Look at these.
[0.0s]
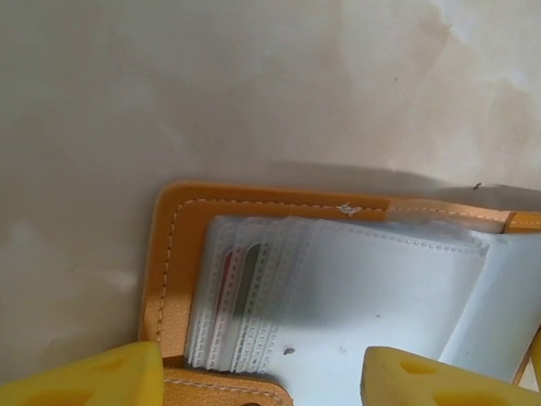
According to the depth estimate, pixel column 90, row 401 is 7cm from the camera.
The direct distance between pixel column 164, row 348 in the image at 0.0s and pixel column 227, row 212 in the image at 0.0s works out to 3cm.
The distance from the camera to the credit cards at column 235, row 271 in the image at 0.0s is 9cm.
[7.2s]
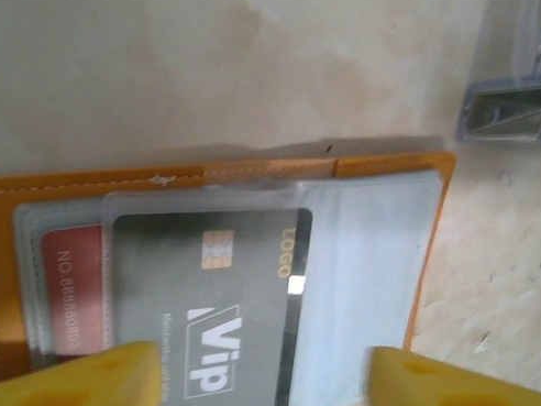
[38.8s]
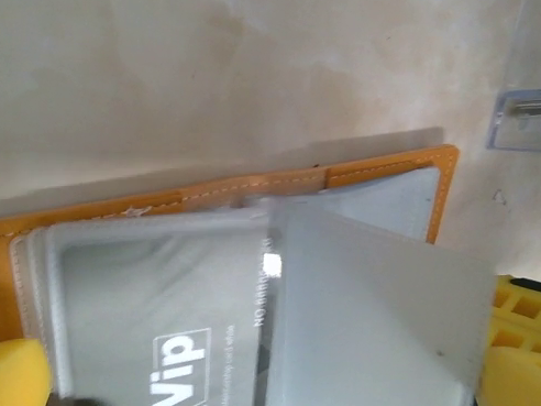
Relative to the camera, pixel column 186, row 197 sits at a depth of 11cm.
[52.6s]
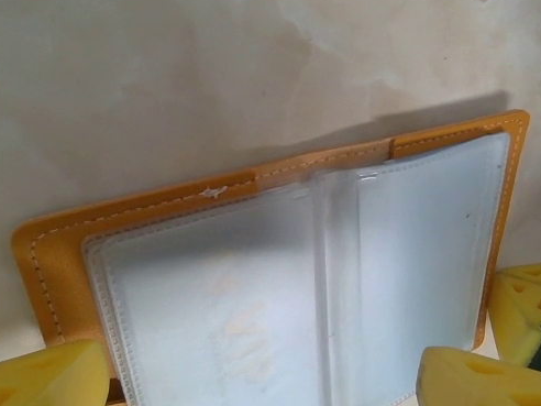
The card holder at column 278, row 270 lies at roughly 12cm from the camera.
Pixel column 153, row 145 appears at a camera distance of 10cm.
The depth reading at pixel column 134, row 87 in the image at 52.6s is 10cm.
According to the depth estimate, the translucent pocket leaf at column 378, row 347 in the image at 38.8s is 11cm from the camera.
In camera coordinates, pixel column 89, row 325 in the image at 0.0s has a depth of 9cm.
